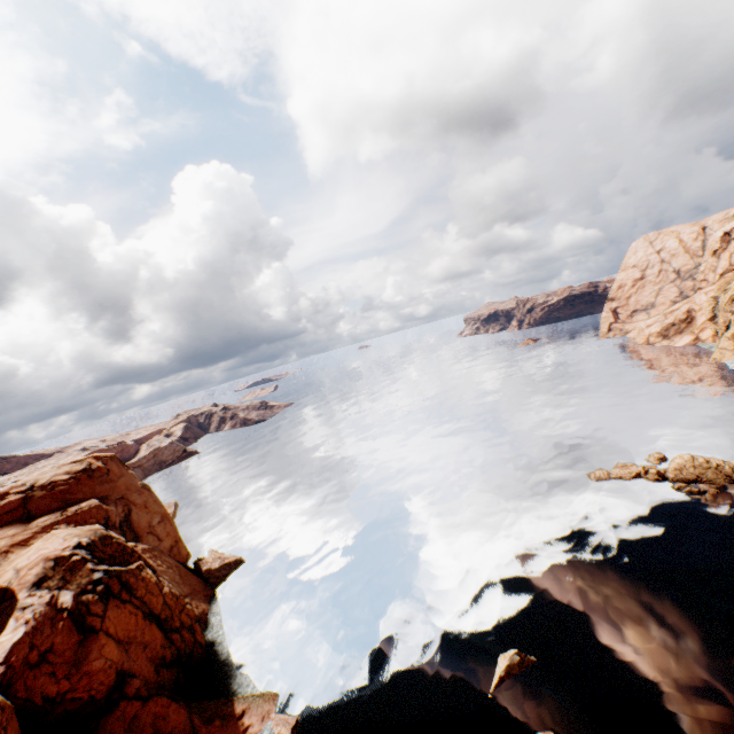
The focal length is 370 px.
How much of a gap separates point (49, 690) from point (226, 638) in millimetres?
17225

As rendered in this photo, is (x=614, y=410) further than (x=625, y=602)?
Yes

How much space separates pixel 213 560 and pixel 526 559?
39.2 m

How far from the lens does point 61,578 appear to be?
27531 millimetres

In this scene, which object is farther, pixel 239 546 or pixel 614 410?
pixel 614 410

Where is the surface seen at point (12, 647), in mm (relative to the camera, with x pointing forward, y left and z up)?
(21812, 21097, -16666)

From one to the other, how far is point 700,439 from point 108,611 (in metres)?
65.3

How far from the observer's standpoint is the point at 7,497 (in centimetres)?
4038

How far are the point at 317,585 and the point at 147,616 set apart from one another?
1668cm

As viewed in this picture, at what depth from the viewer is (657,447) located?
47812 mm

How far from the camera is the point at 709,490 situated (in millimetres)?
37594

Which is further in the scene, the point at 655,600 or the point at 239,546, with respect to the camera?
the point at 239,546

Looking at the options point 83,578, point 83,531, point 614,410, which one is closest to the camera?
point 83,578

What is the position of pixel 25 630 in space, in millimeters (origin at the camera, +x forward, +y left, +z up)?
(22750, 21150, -16316)

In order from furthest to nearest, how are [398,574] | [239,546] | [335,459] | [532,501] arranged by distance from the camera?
1. [335,459]
2. [239,546]
3. [532,501]
4. [398,574]

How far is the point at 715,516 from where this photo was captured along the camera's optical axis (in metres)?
34.0

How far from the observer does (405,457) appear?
69.0m

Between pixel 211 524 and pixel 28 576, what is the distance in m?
39.0

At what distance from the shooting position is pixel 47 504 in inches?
1657

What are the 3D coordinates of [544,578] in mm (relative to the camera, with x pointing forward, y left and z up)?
(32781, -15827, -18900)

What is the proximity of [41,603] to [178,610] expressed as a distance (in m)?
12.0

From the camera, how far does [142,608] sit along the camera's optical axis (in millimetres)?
30188

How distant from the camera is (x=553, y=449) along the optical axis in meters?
55.5
